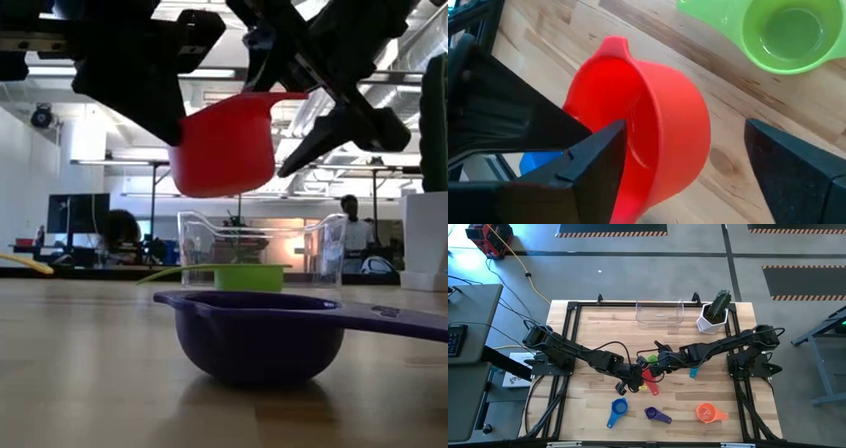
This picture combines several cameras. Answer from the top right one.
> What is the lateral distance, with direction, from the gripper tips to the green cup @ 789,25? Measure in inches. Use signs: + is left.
-3.4
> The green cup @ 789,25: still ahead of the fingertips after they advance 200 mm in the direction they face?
No
